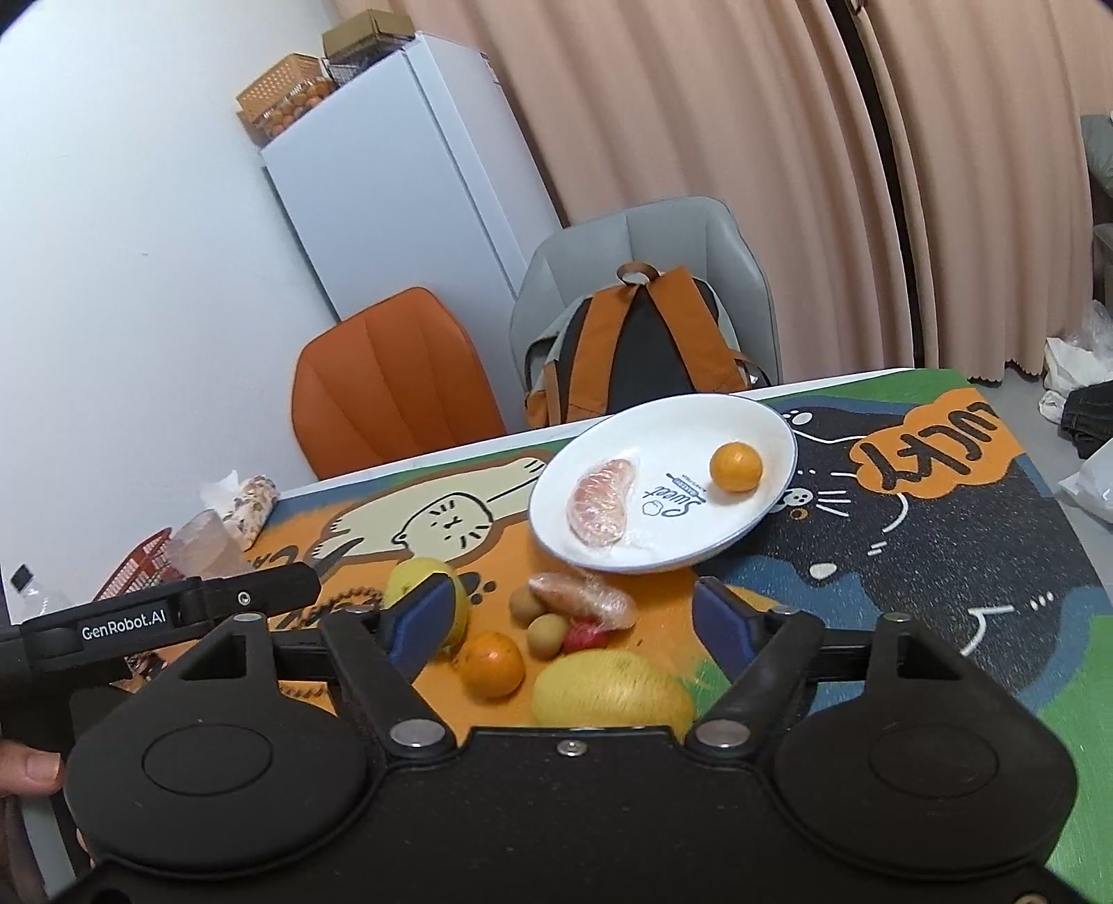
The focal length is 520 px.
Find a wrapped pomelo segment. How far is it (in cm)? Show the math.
Location: (602, 508)
Edges: (570, 496), (627, 506)
Size in pixels = √((627 - 570)² + (506 - 496)²) = 58 px
Physical size ≈ 4.4 cm
Depth = focal length · physical size / size in pixels = 520 · 4.4 / 58 = 39.4 cm
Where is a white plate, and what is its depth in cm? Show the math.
Location: (759, 418)
Edges: (528, 519), (797, 452)
Size in pixels = √((797 - 528)² + (519 - 452)²) = 277 px
Physical size ≈ 19.9 cm
Depth = focal length · physical size / size in pixels = 520 · 19.9 / 277 = 37.4 cm
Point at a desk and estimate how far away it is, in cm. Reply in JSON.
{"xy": [904, 557], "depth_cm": 26.7}
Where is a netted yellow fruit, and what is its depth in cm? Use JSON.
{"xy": [613, 692], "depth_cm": 21.7}
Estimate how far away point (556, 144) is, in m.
1.283
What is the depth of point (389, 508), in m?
0.569
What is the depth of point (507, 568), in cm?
40.7
